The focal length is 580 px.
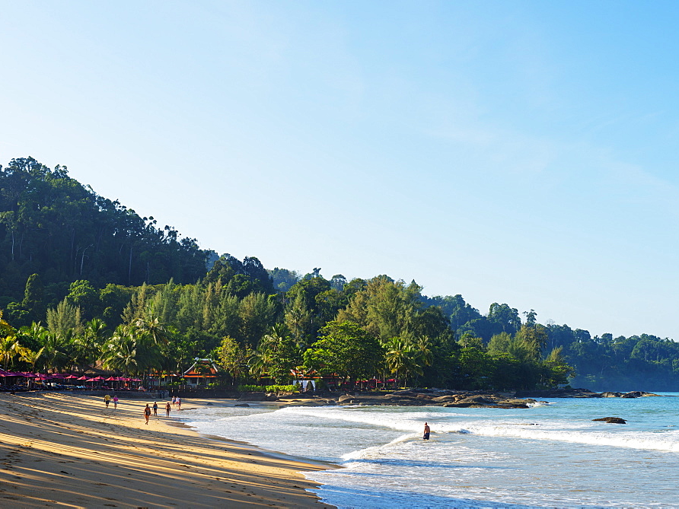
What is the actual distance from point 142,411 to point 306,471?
36.9 m

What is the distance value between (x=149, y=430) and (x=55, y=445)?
1430 cm

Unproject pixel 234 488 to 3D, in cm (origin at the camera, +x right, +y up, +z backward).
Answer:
(-263, -584, -1458)

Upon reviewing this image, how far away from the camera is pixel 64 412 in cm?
3869

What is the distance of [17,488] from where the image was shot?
408 inches

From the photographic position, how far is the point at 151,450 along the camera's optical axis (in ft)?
67.1

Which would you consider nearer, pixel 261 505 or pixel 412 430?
pixel 261 505

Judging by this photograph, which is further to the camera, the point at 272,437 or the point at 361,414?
the point at 361,414

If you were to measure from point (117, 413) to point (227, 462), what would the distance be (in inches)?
1209

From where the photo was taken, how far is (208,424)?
40567 mm

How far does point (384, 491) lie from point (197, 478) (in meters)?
5.46

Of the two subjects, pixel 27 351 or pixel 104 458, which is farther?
pixel 27 351

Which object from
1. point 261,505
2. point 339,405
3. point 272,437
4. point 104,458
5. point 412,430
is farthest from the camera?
point 339,405

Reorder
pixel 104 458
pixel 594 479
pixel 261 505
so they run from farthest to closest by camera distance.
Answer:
pixel 594 479 → pixel 104 458 → pixel 261 505

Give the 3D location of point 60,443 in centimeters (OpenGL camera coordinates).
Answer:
(-883, -598, -1858)

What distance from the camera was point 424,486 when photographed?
1808cm

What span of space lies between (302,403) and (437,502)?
60.5 meters

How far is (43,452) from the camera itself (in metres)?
15.4

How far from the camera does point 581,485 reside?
1902 centimetres

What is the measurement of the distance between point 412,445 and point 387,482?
11860 millimetres

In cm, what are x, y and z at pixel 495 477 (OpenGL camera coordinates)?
(543, -774, -2008)

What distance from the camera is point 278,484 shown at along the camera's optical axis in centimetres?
1636

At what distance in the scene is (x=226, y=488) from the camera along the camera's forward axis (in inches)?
562
